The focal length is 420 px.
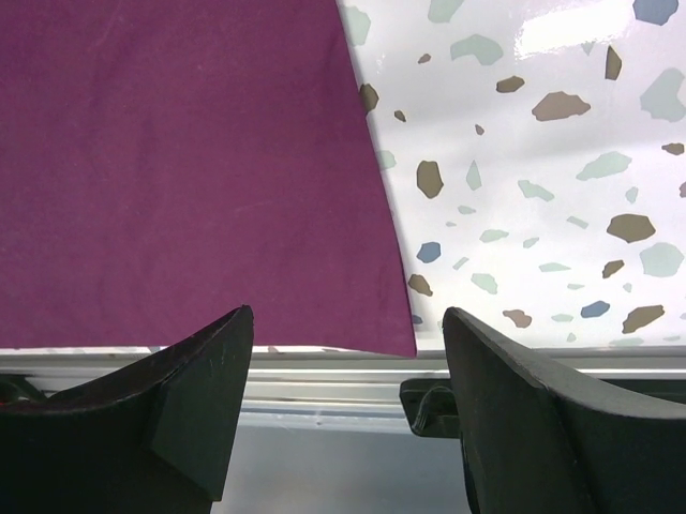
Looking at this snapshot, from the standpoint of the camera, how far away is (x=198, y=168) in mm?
220

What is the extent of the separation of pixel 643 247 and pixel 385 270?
13.0 cm

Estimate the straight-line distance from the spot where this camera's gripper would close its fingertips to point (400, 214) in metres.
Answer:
0.085

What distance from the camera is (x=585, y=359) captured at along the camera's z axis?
26.6 cm

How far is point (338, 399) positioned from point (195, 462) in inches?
10.59

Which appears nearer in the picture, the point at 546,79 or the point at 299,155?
the point at 546,79

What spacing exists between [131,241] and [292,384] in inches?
6.66

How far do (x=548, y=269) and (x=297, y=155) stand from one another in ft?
0.472

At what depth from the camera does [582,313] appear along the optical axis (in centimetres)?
24.0

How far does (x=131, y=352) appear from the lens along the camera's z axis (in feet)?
1.208

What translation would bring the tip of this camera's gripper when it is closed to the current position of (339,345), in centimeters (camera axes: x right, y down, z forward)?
(-0.7, 3.8, 14.1)

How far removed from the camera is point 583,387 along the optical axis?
7.6cm

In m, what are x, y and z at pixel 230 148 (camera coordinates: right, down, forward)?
(-0.060, -0.057, 0.208)

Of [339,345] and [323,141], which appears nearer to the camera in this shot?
[323,141]

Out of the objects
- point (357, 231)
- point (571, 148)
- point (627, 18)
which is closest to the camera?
point (627, 18)

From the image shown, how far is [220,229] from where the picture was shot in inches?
9.70

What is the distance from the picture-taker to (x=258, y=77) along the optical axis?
0.182 m

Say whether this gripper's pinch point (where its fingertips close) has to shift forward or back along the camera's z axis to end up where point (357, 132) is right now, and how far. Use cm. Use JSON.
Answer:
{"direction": "forward", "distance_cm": 4.1}

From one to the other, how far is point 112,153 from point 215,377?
0.570 feet

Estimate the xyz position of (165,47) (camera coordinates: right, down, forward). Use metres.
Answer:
(-0.080, -0.093, 0.180)

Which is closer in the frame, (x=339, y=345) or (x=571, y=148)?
(x=571, y=148)

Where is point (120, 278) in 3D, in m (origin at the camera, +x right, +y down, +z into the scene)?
(-0.163, 0.011, 0.295)

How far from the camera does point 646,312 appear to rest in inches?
9.08

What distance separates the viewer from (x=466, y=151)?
189mm

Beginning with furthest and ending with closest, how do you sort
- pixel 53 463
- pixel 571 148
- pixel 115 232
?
pixel 115 232
pixel 571 148
pixel 53 463

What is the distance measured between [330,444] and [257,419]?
75 millimetres

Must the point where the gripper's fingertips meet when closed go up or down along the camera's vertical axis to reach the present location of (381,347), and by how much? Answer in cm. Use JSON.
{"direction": "down", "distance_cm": 3.7}
